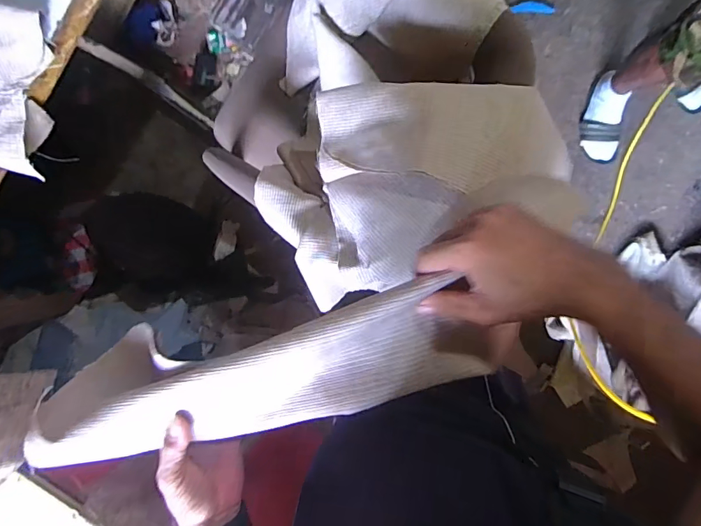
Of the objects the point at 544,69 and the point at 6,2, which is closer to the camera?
the point at 6,2

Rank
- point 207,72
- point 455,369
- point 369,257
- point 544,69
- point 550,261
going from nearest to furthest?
1. point 550,261
2. point 455,369
3. point 369,257
4. point 544,69
5. point 207,72

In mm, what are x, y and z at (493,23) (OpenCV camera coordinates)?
(226, -379, 697)

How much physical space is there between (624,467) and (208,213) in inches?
61.15

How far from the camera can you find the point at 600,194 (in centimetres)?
134.1

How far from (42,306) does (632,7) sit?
2.012 metres

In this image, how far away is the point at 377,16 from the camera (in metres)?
0.785

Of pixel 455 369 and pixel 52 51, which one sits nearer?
pixel 455 369

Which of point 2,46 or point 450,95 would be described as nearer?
point 450,95

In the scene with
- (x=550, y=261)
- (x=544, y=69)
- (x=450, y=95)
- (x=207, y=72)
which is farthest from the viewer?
(x=207, y=72)

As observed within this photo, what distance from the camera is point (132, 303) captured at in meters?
1.487

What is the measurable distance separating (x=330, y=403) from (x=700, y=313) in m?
1.223

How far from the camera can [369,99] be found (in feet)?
2.220

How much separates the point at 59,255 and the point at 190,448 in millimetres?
1500

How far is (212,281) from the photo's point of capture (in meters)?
1.532

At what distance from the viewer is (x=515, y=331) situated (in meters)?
0.446

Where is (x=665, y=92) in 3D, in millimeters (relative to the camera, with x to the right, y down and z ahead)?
(864, -467, 1209)

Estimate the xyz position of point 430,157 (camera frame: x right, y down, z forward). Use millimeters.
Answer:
(110, -145, 603)

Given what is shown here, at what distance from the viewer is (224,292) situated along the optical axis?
5.092 feet

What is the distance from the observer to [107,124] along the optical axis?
157.1 centimetres

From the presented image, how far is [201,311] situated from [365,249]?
1.039m

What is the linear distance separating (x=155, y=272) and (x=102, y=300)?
0.741 ft

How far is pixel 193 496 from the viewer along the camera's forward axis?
1.371ft
